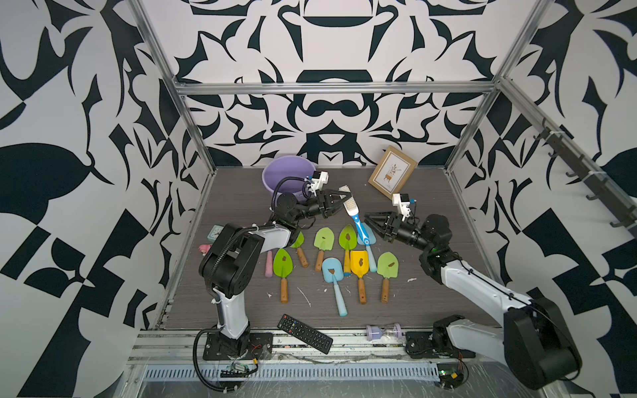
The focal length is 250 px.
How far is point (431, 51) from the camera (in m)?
0.857
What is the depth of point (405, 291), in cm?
86.7
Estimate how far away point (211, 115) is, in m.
1.045
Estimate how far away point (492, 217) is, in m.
0.976
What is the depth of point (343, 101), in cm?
101.4
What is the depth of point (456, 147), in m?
1.177
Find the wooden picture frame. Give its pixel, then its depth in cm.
(395, 169), 108.3 cm
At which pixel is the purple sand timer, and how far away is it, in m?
(372, 332), 0.749 m
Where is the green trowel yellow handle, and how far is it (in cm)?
(347, 236), 98.8 cm
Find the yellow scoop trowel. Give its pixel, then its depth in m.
(359, 260), 0.924 m
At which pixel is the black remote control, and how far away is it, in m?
(309, 335), 0.758 m
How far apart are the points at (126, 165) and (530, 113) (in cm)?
121.9
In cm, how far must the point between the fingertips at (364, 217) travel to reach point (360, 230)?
4.1
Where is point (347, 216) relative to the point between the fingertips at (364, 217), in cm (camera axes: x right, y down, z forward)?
-5.1, -0.4, 0.6
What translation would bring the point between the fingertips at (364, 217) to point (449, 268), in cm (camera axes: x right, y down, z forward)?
17.1, 10.5, -15.9
